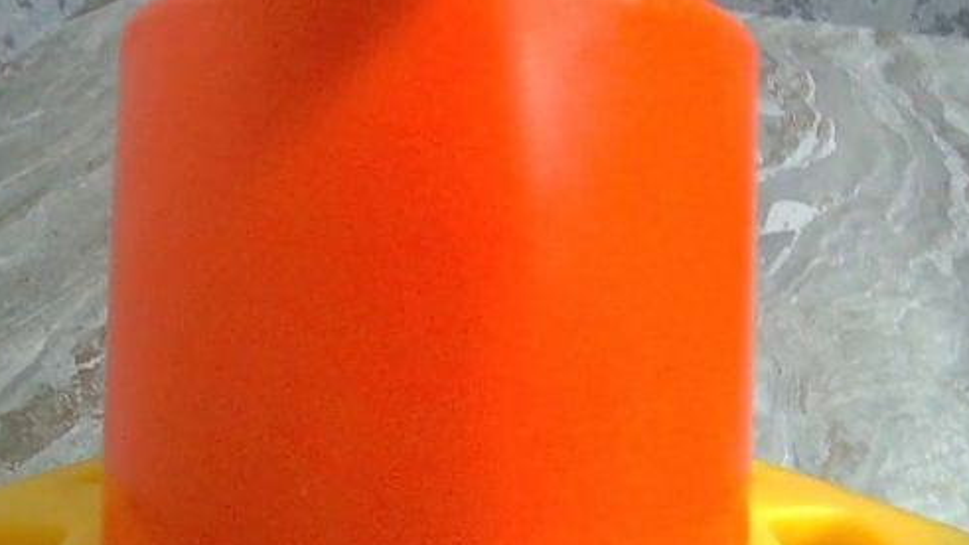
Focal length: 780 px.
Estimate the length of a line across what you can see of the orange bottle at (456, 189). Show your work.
Real span ≈ 4.5 cm
Opposite edges: (120, 184), (755, 194)
Span in pixels = √((755 − 120)² + (194 − 184)²) = 635 px
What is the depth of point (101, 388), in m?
0.32
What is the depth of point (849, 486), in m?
0.28
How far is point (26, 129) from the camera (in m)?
0.47
